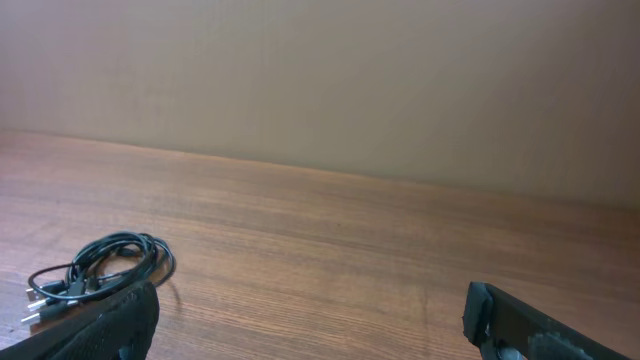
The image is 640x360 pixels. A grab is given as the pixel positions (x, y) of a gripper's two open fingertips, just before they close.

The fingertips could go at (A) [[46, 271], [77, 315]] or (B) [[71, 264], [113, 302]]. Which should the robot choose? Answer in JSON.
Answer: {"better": "B", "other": "slips"}

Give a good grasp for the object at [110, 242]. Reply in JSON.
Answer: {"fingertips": [[64, 270], [98, 313]]}

